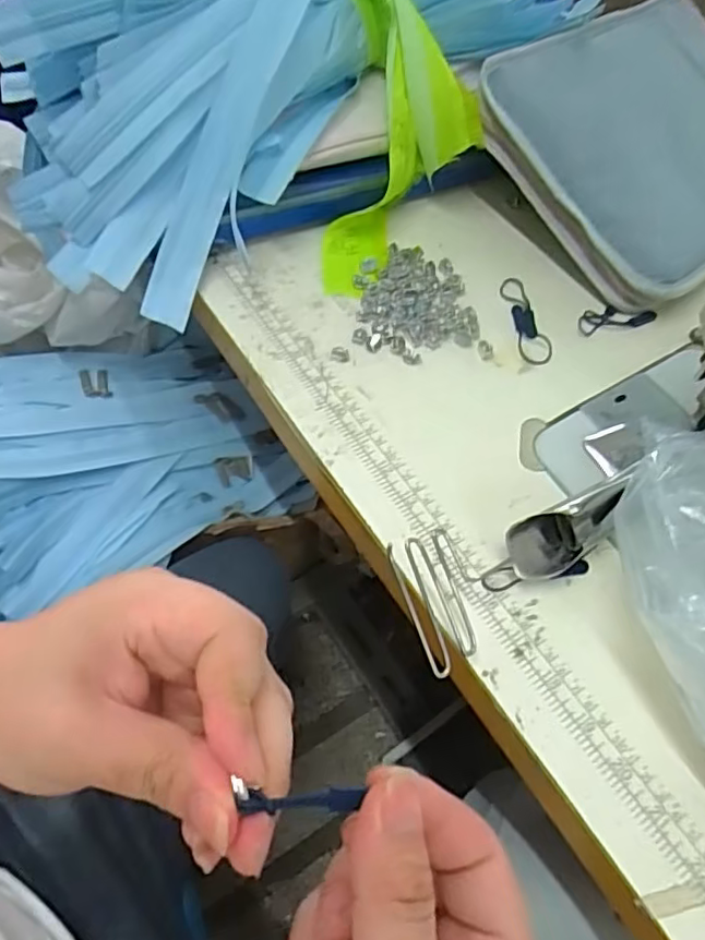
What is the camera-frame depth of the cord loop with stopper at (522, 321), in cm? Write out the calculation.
Opposite edges: (503, 281), (543, 366)
Real size across the view ≈ 7.1 cm
Size in pixels = √((543 − 503)² + (366 − 281)²) = 94 px
Focal length ≈ 640 px
Depth = focal length × real size / size in pixels = 640 × 7.1 / 94 = 48.3 cm
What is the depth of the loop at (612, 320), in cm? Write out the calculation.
Opposite edges: (578, 326), (656, 312)
Real size across the view ≈ 6.2 cm
Size in pixels = √((656 − 578)² + (326 − 312)²) = 79 px
Depth = focal length × real size / size in pixels = 640 × 6.2 / 79 = 50.2 cm
